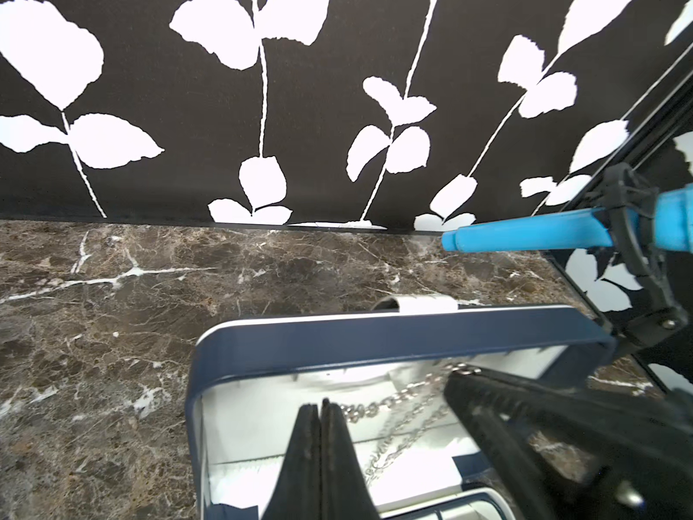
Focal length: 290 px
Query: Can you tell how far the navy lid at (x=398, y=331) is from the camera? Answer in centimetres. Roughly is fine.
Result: Estimated at 14 cm.
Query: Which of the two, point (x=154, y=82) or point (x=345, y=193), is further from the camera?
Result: It would be point (x=345, y=193).
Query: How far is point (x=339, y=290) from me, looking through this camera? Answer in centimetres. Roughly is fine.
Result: It's 44 cm away.
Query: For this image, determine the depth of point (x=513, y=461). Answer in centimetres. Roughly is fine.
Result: Looks like 13 cm.
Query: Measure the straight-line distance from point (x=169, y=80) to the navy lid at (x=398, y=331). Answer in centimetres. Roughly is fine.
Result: roughly 38 cm
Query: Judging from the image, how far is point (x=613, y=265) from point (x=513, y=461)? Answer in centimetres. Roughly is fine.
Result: The distance is about 68 cm.
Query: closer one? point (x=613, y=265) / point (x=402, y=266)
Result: Looks like point (x=402, y=266).
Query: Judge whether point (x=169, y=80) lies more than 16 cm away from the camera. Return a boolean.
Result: True
